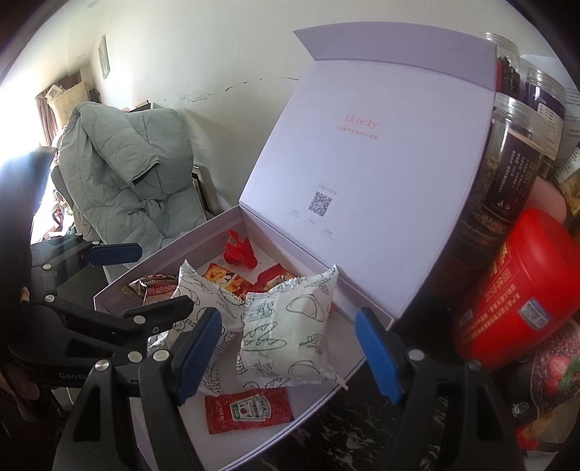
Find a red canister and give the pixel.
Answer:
(515, 294)

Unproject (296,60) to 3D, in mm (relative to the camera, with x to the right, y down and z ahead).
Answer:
(16, -350, 299)

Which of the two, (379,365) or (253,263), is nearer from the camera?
(379,365)

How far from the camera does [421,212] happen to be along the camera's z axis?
0.471ft

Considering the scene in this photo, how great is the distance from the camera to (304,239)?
21.0cm

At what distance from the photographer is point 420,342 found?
18.8cm

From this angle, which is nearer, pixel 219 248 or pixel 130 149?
pixel 219 248

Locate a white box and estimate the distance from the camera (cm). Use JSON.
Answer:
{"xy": [276, 438], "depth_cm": 10.5}

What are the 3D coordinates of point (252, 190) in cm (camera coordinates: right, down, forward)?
(-4.2, -7.3, 25.9)

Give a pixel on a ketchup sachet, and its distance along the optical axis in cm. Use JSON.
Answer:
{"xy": [248, 411], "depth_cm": 15.2}

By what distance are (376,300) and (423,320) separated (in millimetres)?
96

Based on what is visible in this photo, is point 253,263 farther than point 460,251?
Yes

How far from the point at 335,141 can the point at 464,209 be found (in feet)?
0.447

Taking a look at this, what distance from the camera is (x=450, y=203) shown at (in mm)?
129

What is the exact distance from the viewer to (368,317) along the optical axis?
0.342 ft

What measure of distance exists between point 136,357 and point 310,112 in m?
0.259

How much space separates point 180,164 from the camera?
0.652 meters

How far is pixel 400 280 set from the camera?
6.02 inches

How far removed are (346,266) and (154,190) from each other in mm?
709

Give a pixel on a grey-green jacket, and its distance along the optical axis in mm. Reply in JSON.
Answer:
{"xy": [123, 170], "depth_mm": 495}

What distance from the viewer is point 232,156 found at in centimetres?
60.5
